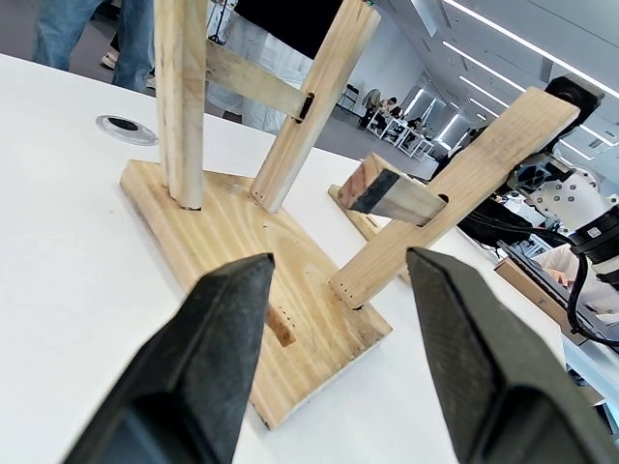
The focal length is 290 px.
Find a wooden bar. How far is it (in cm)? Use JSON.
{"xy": [536, 118], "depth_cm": 21.1}
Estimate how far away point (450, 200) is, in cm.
23.1
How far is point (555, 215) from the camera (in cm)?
32.2
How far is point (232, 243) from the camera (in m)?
0.240
